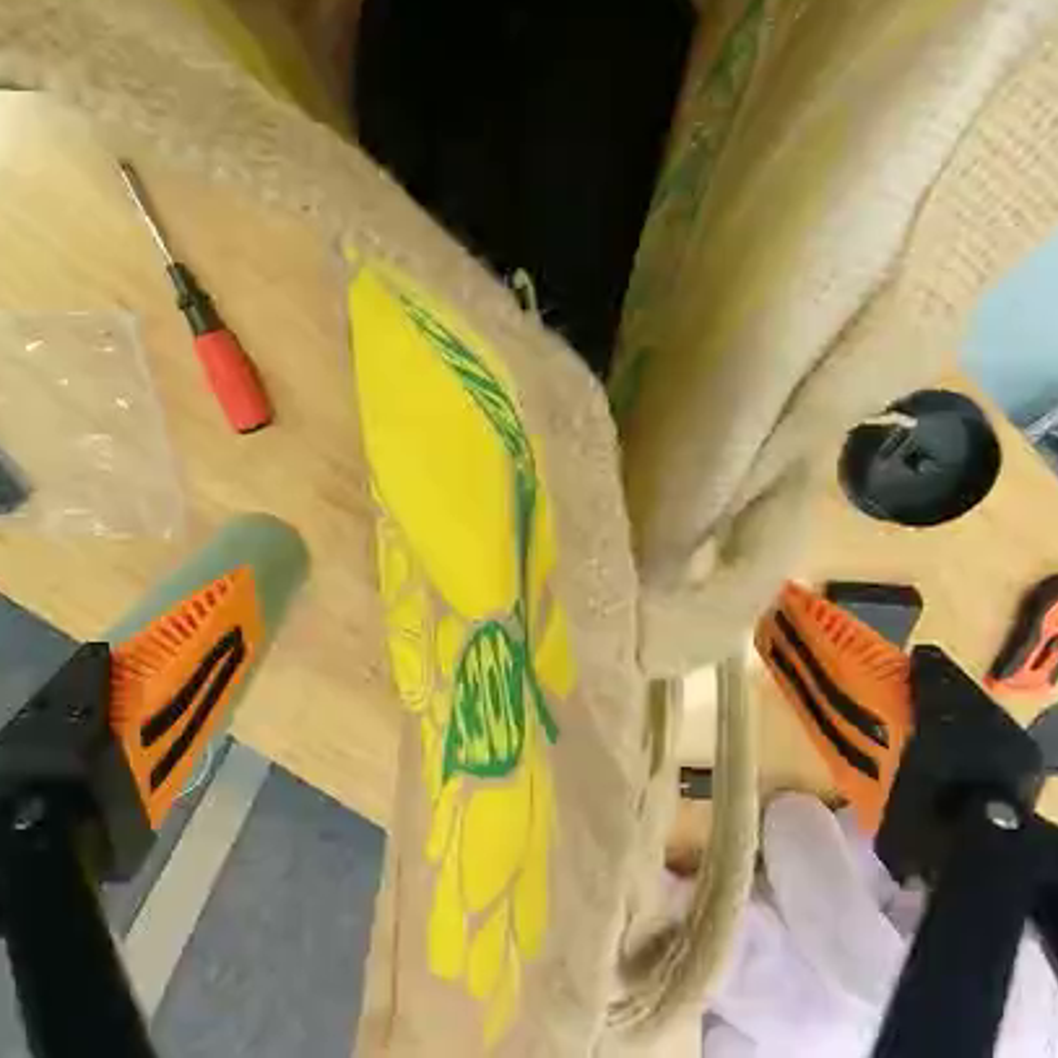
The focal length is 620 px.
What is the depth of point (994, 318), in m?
1.035
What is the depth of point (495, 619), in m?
0.252
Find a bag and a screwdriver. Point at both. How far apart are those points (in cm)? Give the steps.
Bag: at (970, 11), depth ≈ 7.6 cm
Screwdriver: at (227, 367), depth ≈ 39.1 cm
Offset in the image plane ≈ 23.5 cm
Depth offset = 39.1 - 7.6 = 31.5 cm
Distance = √(offset in the image plane² + depth offset²) = √(23.5² + 31.5²) = 39.3 cm
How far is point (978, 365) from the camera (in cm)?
106.7
